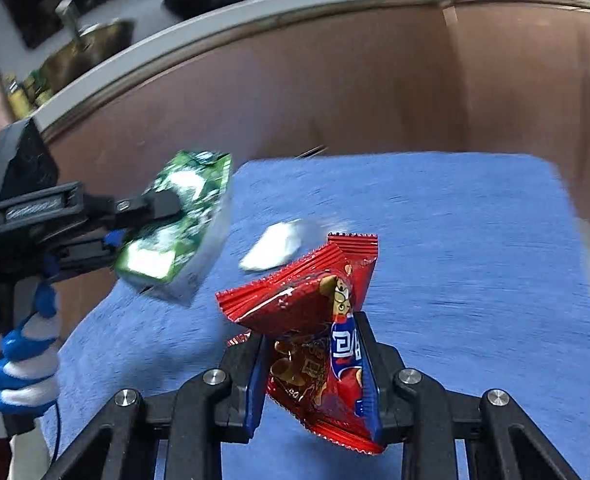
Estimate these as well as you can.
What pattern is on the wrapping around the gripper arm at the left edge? Blue and white stripes
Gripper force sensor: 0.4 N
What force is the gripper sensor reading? The gripper force sensor reads 0.4 N.
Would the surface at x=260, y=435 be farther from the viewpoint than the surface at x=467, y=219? No
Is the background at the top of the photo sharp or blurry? Blurry
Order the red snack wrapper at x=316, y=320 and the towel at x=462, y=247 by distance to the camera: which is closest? The red snack wrapper
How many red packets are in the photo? Just one
